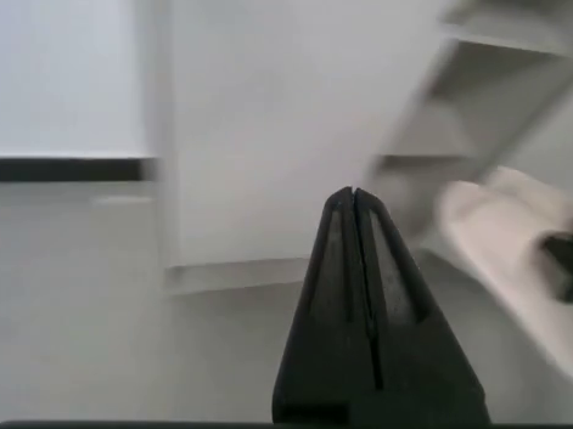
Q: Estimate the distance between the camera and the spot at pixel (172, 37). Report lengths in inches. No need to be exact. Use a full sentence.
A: The image puts the spot at pixel (172, 37) at a depth of 8 inches.
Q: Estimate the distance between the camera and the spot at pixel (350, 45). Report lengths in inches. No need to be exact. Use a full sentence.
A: The image puts the spot at pixel (350, 45) at a depth of 10 inches.
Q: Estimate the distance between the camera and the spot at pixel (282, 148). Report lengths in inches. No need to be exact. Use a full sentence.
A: The image puts the spot at pixel (282, 148) at a depth of 12 inches.
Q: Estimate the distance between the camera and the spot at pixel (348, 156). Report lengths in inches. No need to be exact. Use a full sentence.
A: The image puts the spot at pixel (348, 156) at a depth of 14 inches.
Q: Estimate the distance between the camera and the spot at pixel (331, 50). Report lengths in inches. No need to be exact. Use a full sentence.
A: The image puts the spot at pixel (331, 50) at a depth of 10 inches.
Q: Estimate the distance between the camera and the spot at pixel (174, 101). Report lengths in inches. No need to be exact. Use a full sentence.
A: The image puts the spot at pixel (174, 101) at a depth of 10 inches.
